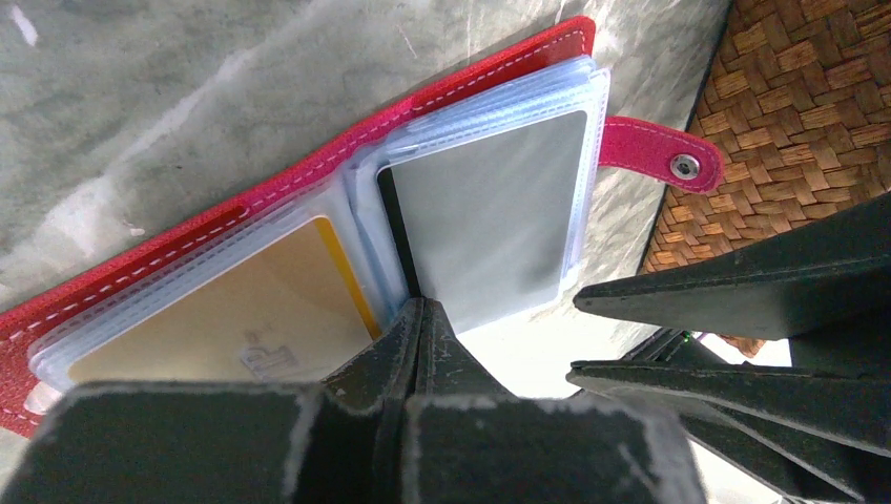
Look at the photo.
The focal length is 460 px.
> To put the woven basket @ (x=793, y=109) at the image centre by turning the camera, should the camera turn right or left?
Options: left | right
right
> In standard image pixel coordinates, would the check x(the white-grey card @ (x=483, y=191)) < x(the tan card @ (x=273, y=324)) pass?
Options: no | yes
no
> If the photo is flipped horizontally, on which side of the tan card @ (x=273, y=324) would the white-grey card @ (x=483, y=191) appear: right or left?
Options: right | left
left
